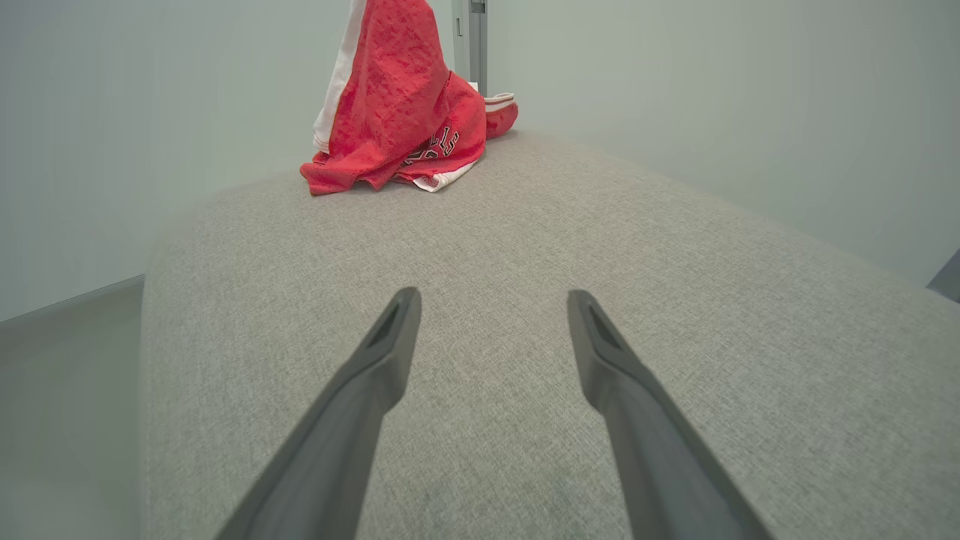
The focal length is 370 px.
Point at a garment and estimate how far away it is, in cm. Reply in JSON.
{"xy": [400, 105], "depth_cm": 32.2}
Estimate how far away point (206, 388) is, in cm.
20.5
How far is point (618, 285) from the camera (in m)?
0.232
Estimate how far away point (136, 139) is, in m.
0.623
